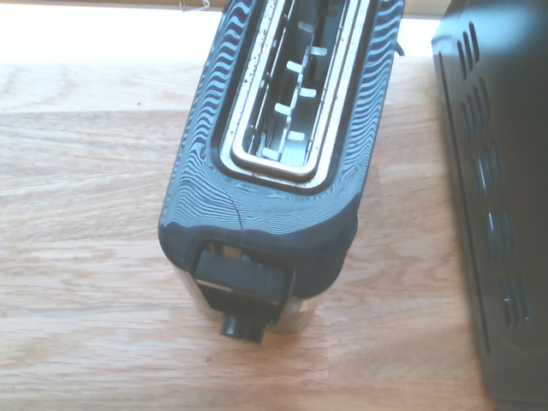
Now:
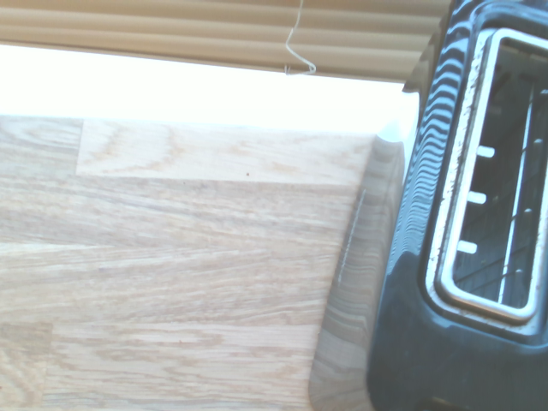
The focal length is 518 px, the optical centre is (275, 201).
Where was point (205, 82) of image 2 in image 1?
[99, 21]
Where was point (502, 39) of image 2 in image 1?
out of view
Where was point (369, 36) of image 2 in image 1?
out of view
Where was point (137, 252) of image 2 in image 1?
[34, 179]
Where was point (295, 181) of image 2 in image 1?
[185, 107]
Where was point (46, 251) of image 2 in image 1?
out of view
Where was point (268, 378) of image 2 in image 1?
[158, 283]
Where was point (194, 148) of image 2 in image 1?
[88, 82]
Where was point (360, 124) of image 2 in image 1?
hidden
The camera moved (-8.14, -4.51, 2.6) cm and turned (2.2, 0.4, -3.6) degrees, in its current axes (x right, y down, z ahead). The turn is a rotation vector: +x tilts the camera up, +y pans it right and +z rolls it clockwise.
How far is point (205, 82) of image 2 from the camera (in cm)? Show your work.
In image 1: (99, 21)
Lens distortion: small
Corrected for the turn = (99, 21) rotated by (-2.2, -0.4, 3.6) degrees = (108, 32)
Disparity in x = 108 − 205 = -97 px
Pixels from centre = 108 − 275 = -167 px
Depth = (focal length × move right − pixels from centre × move ahead) / disparity = (518 × (-8.14) − (-167) × 2.6) / (-97) = (-4216.52 − (-434.2)) / (-97) = -3782.32 / (-97) = 39.0 cm
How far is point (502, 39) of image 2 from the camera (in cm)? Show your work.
In image 1: out of view, so can't triangulate
Depth by eye ≈ 24.8 cm
